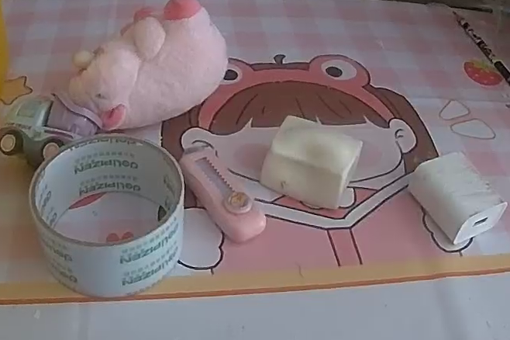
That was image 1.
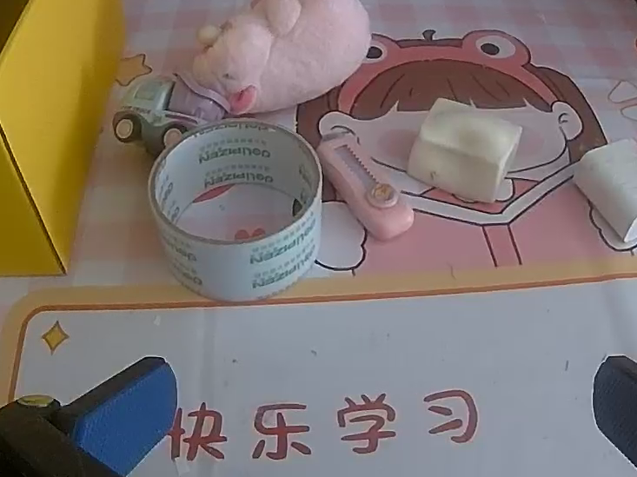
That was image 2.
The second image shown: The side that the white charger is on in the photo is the right.
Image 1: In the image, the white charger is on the right.
